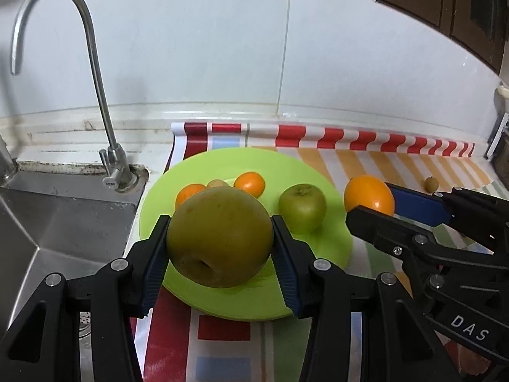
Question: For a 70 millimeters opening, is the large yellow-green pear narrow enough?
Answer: yes

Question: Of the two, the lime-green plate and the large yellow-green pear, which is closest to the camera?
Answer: the large yellow-green pear

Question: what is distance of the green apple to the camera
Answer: 207 millimeters

